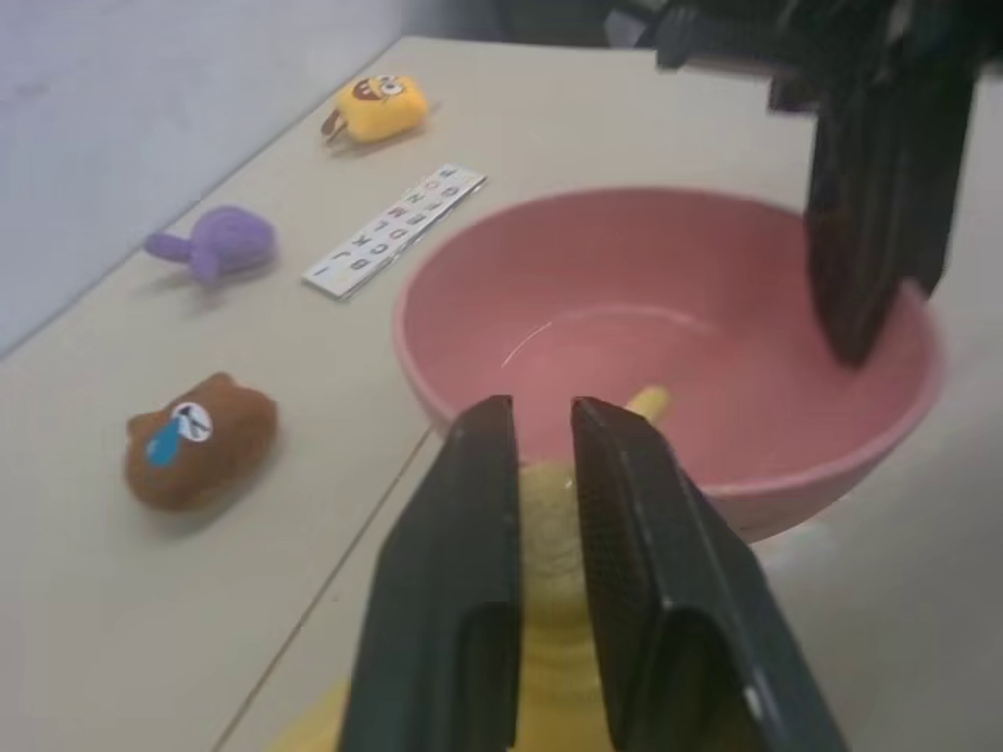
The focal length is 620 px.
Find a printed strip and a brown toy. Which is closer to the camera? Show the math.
Printed strip: pixel (395, 231), depth ≈ 54.3 cm
Brown toy: pixel (201, 444), depth ≈ 36.9 cm
Comparison: 36.9 < 54.3
Closer: brown toy
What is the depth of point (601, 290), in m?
0.245
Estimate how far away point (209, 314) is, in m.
0.518
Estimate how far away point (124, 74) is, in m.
0.558
